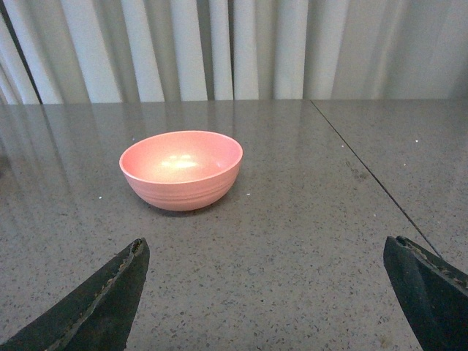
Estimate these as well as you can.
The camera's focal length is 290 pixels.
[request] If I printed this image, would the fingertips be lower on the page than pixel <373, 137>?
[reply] yes
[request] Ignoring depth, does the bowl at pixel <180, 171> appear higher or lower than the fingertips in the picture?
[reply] higher
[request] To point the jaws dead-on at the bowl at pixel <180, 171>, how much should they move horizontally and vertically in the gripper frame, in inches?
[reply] 3.1 in to the left, 4.4 in down
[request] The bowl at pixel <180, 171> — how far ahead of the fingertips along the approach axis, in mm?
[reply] 258 mm
